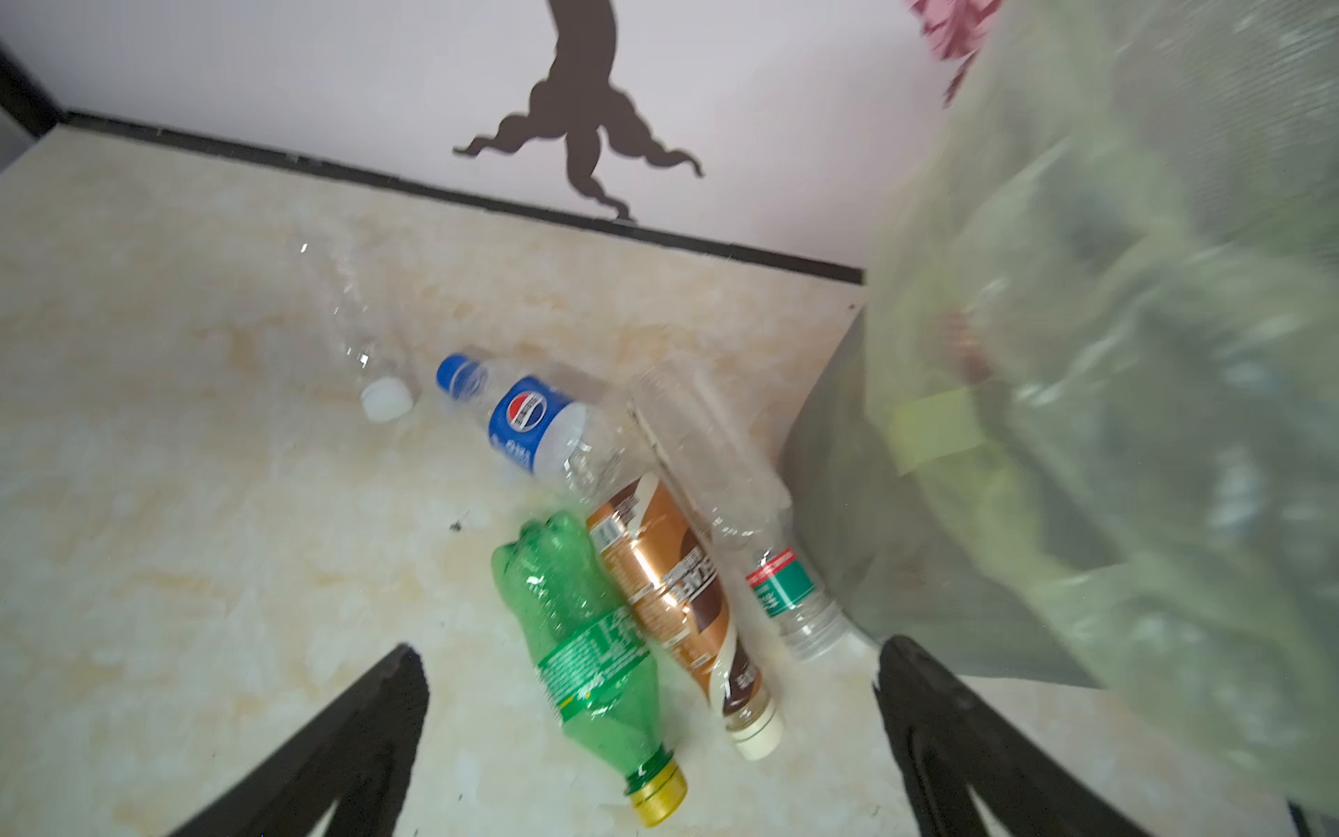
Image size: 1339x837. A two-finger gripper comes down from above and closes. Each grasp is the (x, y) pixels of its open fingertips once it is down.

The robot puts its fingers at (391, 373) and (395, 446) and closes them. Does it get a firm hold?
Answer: Yes

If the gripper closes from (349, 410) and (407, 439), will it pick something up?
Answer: No

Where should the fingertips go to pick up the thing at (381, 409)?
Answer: [[355, 393], [432, 419]]

